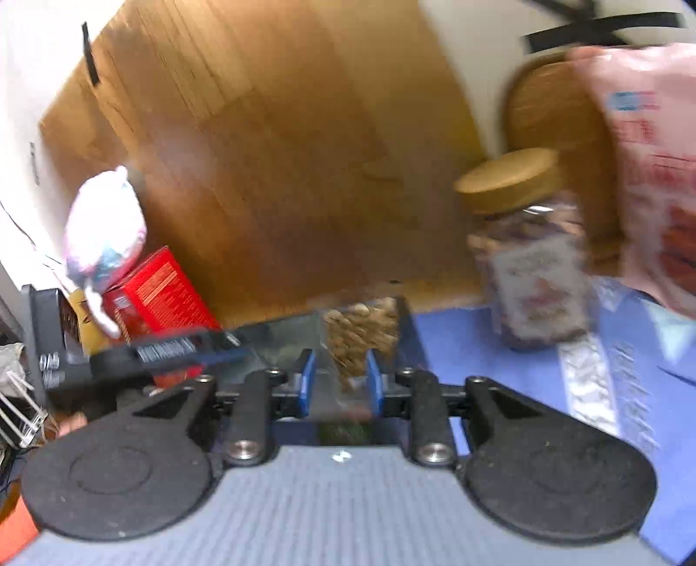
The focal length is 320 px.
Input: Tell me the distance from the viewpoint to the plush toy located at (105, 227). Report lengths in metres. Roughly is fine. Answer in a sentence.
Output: The camera sees the plush toy located at (105, 227) at a depth of 0.30 m.
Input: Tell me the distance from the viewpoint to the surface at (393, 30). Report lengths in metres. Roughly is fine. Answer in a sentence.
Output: The camera sees the surface at (393, 30) at a depth of 0.22 m.
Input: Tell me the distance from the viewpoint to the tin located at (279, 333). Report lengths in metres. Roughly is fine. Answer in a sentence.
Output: The camera sees the tin located at (279, 333) at a depth of 0.32 m.
